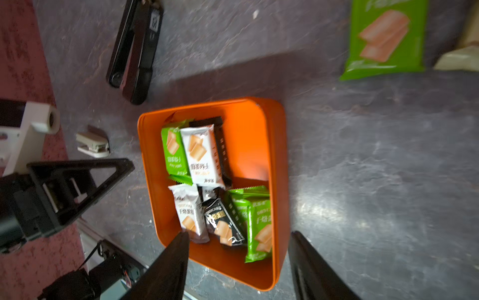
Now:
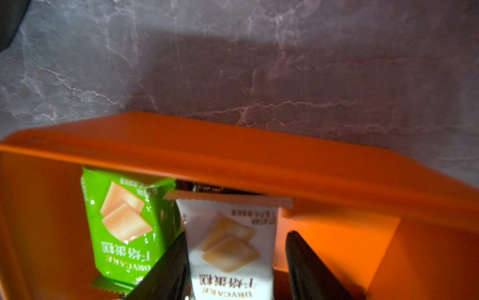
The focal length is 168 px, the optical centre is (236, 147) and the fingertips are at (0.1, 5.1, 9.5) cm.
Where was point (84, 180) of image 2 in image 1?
[161, 132]
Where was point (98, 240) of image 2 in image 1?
[166, 156]
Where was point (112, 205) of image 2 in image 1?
[169, 140]
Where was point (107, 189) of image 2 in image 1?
[167, 133]
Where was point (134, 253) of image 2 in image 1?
[175, 159]
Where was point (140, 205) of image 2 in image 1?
[175, 137]
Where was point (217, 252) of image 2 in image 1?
[193, 151]
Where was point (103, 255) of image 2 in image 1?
[168, 163]
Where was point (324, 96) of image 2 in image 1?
[235, 83]
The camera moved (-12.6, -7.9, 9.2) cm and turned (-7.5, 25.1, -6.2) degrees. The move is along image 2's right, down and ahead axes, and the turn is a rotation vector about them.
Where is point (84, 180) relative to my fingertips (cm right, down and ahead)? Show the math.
Same point in image 1: (161, 132)
Lens distortion: small
Without the rotation = (161, 132) rotated by (7.5, -25.1, 6.2) degrees = (42, 82)
Shift in y = 82 - 180 = -98 px
Pixels from centre = 82 - 147 = -65 px
Depth = (focal length × move down - pixels from centre × move ahead) / shift = (168 × (-7.9) - (-65) × 9.2) / (-98) = (-1327.2 - (-598)) / (-98) = -729.2 / (-98) = 7.4 cm
Right of the camera = (x - centre x) × depth / focal length = (84 - 236) × 7.4 / 168 = -6.7 cm
Down from the camera = (y - centre y) × depth / focal length = (180 - 147) × 7.4 / 168 = 1.5 cm
Offset = (right, down, depth) - fingertips = (-6.7, 1.5, 7.4) - (0.1, 5.1, 9.5) = (-6.8, -3.6, -2.1) cm
Is that point where the fingertips would close? no
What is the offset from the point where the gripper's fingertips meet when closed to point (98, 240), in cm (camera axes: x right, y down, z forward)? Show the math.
Same point in image 1: (166, 156)
Lens distortion: small
Without the rotation = (166, 156) rotated by (7.5, -25.1, 6.2) degrees = (51, 117)
Shift in y = 117 - 240 = -123 px
Pixels from centre = 117 - 147 = -30 px
Depth = (focal length × move down - pixels from centre × move ahead) / shift = (168 × (-7.9) - (-30) × 9.2) / (-123) = (-1327.2 - (-276)) / (-123) = -1051.2 / (-123) = 8.5 cm
Right of the camera ≈ -7.0 cm
Down from the camera ≈ 4.4 cm
Offset = (right, down, depth) - fingertips = (-7.0, 4.4, 8.5) - (0.1, 5.1, 9.5) = (-7.1, -0.7, -1.0) cm
Is that point where the fingertips would close? no
